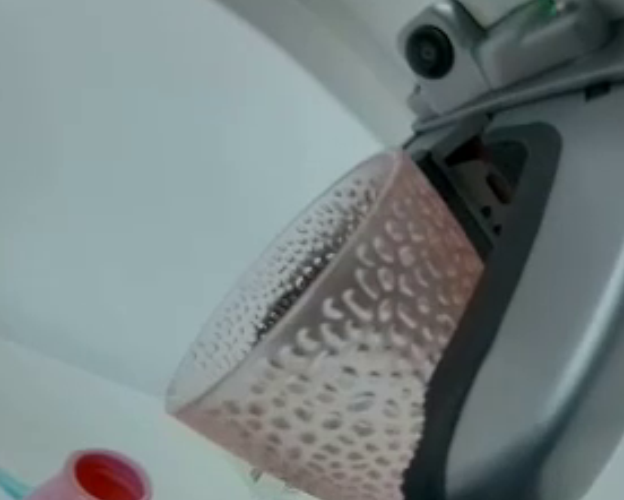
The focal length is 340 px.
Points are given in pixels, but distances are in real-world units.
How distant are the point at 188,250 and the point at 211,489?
0.332 m

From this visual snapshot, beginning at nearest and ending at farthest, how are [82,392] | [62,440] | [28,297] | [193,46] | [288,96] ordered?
[62,440]
[82,392]
[28,297]
[193,46]
[288,96]

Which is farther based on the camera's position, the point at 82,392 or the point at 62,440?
the point at 82,392

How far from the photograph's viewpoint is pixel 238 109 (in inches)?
20.34

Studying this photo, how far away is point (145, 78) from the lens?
44.6cm

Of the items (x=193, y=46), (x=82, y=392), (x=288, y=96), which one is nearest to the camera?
(x=82, y=392)

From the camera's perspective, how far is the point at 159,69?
1.490 feet

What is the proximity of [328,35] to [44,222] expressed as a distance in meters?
0.545

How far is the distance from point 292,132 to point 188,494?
20.95 inches

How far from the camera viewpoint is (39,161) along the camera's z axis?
1.242 ft

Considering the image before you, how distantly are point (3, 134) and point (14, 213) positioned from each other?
0.355 ft

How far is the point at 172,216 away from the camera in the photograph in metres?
0.474

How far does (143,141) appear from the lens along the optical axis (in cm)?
44.9

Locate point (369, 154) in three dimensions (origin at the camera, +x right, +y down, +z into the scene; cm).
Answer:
(10.6, -17.6, 64.5)

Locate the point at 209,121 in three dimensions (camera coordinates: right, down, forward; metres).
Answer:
(-0.146, -0.195, 0.496)

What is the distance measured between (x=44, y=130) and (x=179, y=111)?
0.187 m

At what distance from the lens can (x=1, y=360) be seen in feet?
0.909

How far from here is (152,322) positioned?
1.512 ft

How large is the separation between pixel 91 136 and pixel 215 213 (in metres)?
0.205

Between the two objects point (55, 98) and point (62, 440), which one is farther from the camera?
point (55, 98)

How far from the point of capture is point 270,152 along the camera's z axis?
1.793 ft

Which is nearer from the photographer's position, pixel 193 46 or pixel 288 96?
pixel 193 46

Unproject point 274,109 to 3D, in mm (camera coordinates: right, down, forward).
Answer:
(-55, -224, 546)
